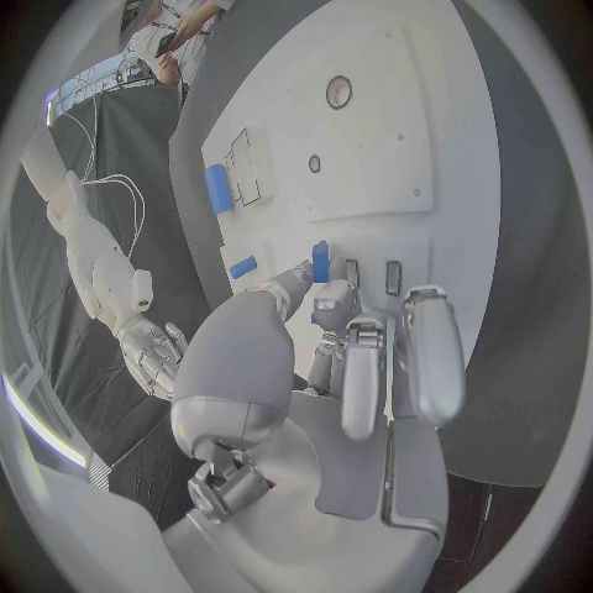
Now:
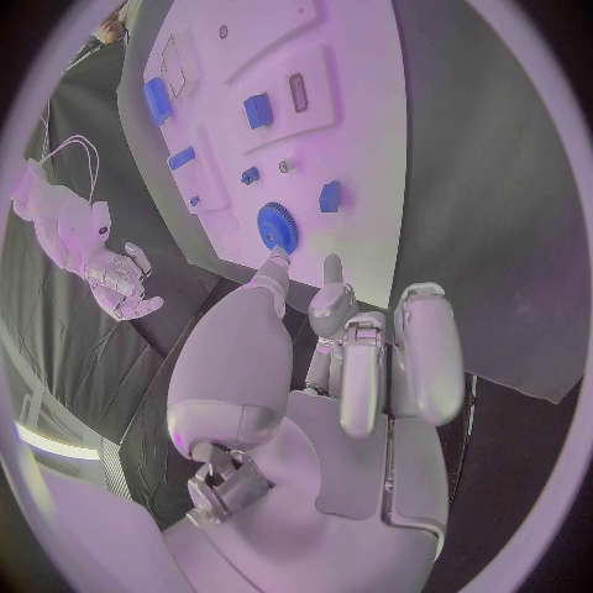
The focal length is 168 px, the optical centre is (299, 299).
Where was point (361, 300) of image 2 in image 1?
hidden
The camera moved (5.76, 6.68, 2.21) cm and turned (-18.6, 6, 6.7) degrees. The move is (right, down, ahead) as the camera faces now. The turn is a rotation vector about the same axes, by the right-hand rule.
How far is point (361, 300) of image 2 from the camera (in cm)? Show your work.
Same point in image 1: hidden, so can't triangulate
Depth by eye: about 21.4 cm
